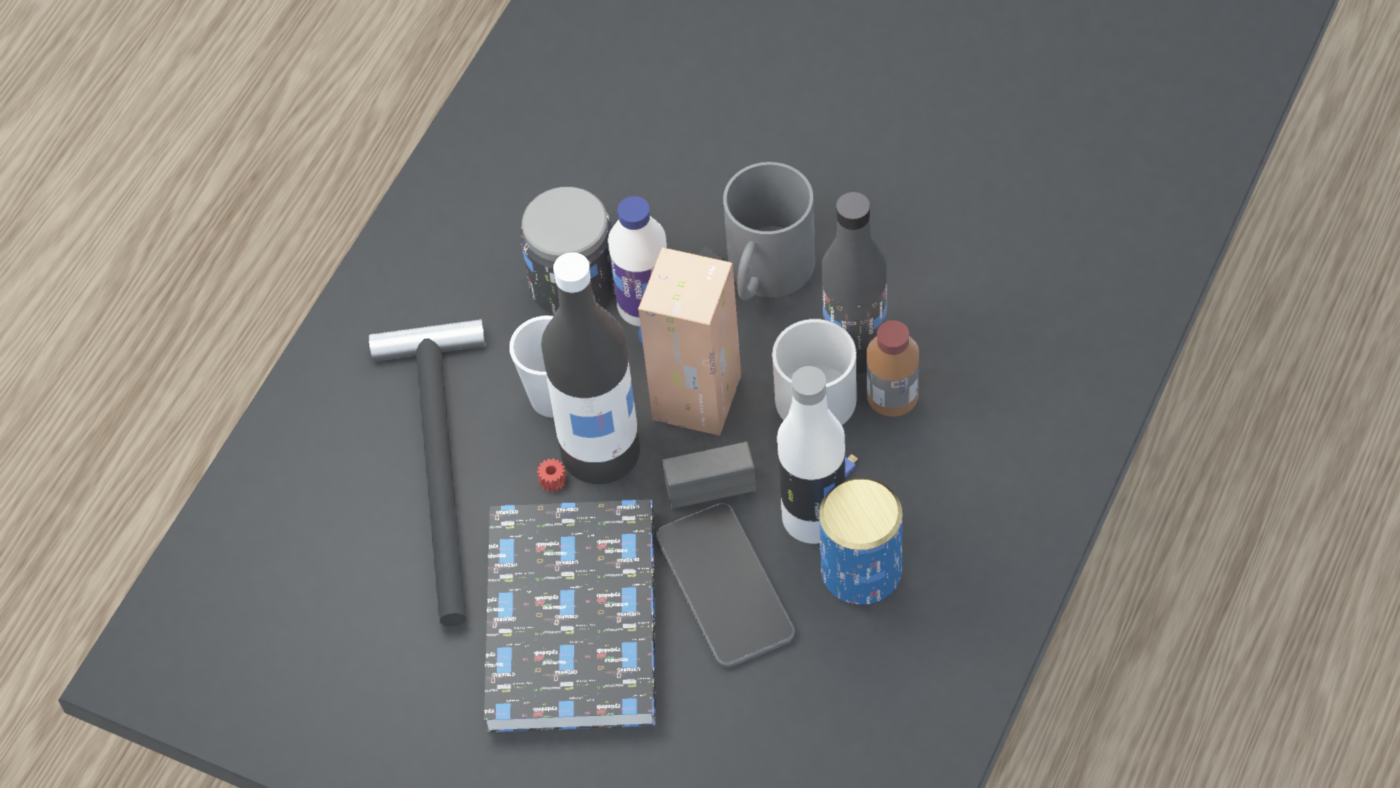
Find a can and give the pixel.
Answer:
[861, 541]

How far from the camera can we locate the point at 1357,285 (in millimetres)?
3488

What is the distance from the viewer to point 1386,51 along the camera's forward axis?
12.088 feet

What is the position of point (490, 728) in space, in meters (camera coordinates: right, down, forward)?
(-0.188, 0.300, 2.549)

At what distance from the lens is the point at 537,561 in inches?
102.97

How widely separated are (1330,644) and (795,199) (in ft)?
2.949

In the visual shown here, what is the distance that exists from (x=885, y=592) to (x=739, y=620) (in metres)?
0.136

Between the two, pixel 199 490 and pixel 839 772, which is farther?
pixel 199 490

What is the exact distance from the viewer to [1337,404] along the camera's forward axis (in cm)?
339.6

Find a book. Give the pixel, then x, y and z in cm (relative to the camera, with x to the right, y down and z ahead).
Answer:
(570, 616), at (-11.8, 20.2, 258.2)

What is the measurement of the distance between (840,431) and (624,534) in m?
0.238

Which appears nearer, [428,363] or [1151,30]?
[428,363]

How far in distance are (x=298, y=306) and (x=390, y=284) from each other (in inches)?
29.79

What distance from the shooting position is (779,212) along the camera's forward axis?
9.230 feet

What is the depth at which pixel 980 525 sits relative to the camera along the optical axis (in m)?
2.640

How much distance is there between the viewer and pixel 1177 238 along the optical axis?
9.203 ft

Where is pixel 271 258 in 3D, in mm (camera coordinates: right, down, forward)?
(-544, -172, 3601)

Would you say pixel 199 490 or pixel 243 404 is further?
pixel 243 404

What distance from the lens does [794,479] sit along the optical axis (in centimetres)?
255.1
